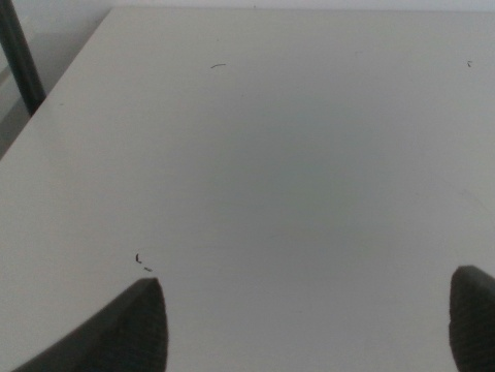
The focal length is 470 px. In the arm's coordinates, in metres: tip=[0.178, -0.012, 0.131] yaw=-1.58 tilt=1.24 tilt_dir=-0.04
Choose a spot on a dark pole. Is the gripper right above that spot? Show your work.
Dark pole: pixel (13, 57)
Going straight down, the gripper lands: below the image
Gap right in the image ≈ -0.223 m
Gap up in the image ≈ 0.287 m
Image right, in the arm's axes = (cos(yaw), sin(yaw)) = (cos(-1.58), sin(-1.58)) = (-0.009, -1.000)
Image up, in the arm's axes = (-sin(yaw), cos(yaw)) = (1.000, -0.009)
Move = gap right × image right + gap up × image up = -0.223 × (-0.009, -1.000) + 0.287 × (1.000, -0.009) = (0.289, 0.220) m
Target = tip + move = (0.178, -0.012) + (0.289, 0.220) = (0.467, 0.208) m
Length of the move = √(0.289² + 0.220²) = 0.363 m
Lined up (within 0.02 m)? 0.363 ≥ 0.02, so no
